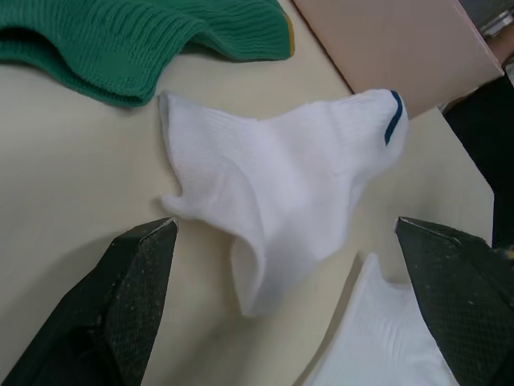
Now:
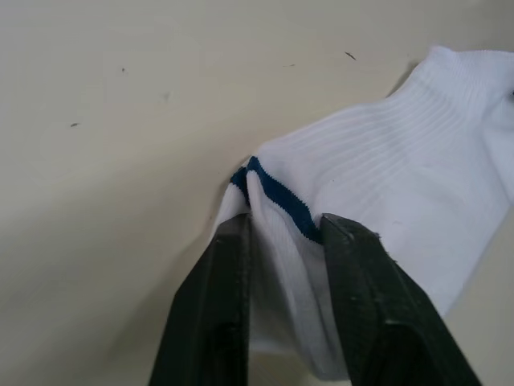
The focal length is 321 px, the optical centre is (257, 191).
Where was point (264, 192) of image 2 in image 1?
moved
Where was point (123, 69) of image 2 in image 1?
out of view
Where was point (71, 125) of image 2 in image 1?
out of view
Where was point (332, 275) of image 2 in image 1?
on the gripper
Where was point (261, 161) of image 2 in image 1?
moved
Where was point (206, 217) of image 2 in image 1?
moved
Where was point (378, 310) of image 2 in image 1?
on the gripper
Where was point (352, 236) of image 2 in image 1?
on the gripper
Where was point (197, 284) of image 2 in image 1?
on the gripper
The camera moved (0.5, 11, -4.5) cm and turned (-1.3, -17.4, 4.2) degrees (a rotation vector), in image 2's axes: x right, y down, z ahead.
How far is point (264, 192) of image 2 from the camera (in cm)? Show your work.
In image 1: it moved, so can't triangulate
Estimated depth ~ 10.1 cm
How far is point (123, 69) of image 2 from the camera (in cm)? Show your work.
In image 1: out of view, so can't triangulate
Estimated depth ~ 11.1 cm
